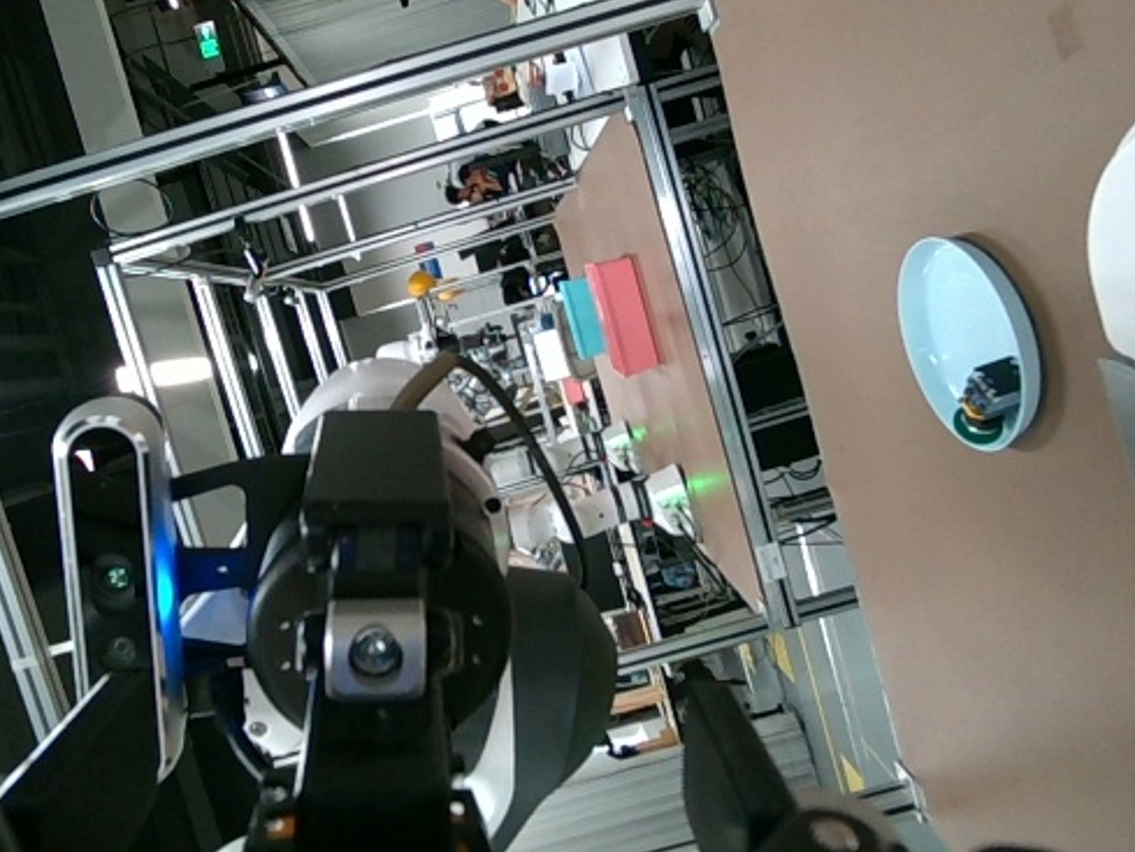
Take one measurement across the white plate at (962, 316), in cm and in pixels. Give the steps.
Physical size ≈ 17.5 cm
Edges: (940, 239), (1000, 447)
Size in the image = √((1000 − 940)² + (447 − 239)²) = 216 px
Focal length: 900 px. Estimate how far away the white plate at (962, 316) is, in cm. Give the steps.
Depth = focal length × physical size ÷ size in the image = 900 × 17.5 ÷ 216 = 72.9 cm
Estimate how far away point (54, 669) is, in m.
1.299
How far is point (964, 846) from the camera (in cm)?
106.4
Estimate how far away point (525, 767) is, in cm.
34.6
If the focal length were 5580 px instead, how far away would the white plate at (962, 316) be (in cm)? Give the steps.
Depth = focal length × physical size ÷ size in the image = 5580 × 17.5 ÷ 216 = 452.1 cm
